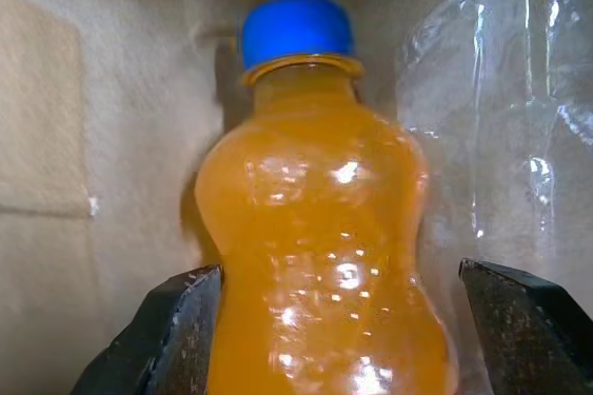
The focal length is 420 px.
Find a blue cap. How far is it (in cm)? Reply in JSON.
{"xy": [291, 25], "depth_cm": 9.7}
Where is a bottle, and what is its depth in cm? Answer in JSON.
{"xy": [333, 376], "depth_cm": 8.4}
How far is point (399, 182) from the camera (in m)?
0.097
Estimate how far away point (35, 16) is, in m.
0.090
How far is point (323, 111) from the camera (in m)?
0.096
